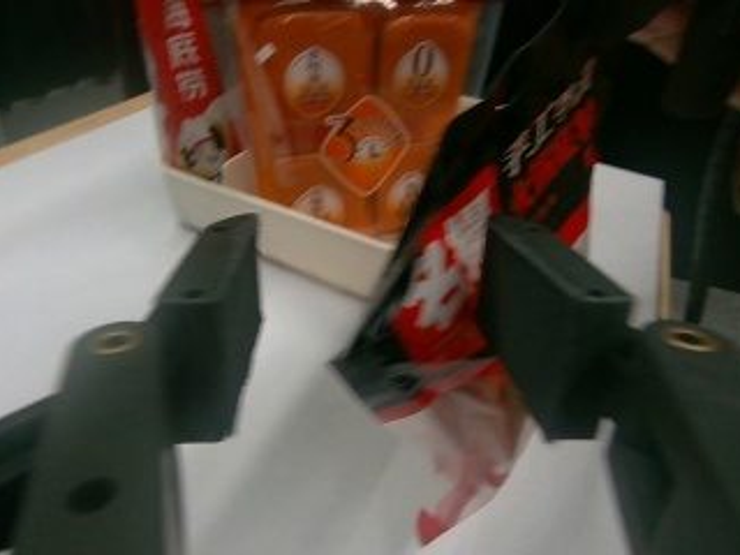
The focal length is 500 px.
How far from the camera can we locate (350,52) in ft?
0.916

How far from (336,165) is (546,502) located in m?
0.212

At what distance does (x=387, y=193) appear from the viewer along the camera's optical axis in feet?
1.090

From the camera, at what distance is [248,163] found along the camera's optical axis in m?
0.316

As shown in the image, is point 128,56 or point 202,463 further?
point 128,56

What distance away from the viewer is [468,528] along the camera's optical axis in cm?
20.9

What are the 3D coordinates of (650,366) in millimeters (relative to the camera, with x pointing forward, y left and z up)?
(71, -39, -12)

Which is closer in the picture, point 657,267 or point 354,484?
point 354,484

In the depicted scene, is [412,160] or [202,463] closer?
[202,463]

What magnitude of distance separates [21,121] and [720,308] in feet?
8.653

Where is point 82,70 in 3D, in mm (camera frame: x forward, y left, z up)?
(2268, 1366, 984)

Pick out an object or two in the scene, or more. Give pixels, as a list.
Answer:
- packet (470, 287)

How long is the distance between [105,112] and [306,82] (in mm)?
395

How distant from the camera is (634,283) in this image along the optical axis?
1.181 feet

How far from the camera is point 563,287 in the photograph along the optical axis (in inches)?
3.22

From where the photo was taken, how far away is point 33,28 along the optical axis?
6.588ft

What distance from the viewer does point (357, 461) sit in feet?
0.750

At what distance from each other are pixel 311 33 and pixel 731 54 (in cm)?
18.8
